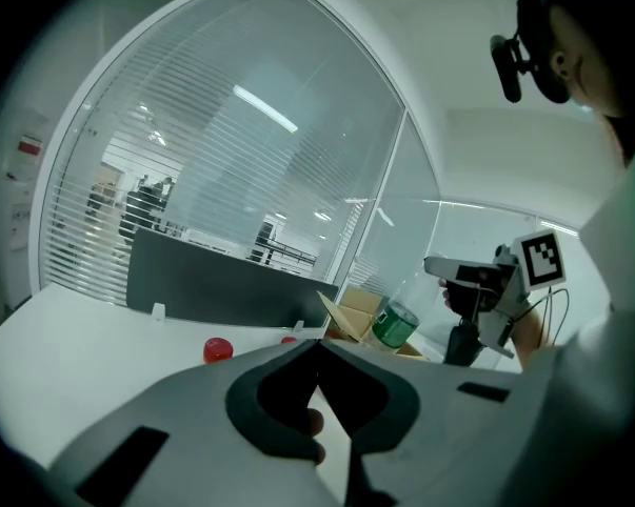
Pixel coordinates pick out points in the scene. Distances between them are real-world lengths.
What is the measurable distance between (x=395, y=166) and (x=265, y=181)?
0.87 metres

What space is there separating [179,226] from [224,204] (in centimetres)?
16.1

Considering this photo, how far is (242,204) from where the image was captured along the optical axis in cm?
50.4

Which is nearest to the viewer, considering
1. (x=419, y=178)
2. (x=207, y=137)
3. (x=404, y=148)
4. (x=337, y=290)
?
(x=207, y=137)

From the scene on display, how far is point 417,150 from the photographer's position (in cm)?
108.2

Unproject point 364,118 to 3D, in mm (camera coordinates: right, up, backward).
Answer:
(254, 727, -686)

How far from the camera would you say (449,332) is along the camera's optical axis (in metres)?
1.22

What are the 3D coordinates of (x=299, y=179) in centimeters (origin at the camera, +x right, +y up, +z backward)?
(-7.0, 29.6, -59.7)

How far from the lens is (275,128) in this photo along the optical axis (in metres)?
0.48

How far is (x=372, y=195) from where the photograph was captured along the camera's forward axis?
2.804 ft

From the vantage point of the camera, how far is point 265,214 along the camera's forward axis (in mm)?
561

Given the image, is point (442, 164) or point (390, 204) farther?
point (442, 164)

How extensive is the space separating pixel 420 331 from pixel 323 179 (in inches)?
69.19

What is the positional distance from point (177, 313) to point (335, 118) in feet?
3.19

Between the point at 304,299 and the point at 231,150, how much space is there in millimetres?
622

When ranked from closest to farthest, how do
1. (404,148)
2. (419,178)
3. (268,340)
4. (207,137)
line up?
(207,137) → (268,340) → (404,148) → (419,178)

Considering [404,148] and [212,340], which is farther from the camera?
[404,148]

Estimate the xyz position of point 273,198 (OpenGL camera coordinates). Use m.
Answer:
(-0.164, 0.207, -0.561)

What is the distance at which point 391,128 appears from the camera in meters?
0.83

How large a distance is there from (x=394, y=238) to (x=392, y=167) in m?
0.49

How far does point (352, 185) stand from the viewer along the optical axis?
0.76m

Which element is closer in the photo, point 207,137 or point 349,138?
point 207,137

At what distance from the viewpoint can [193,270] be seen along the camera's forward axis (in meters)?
0.38
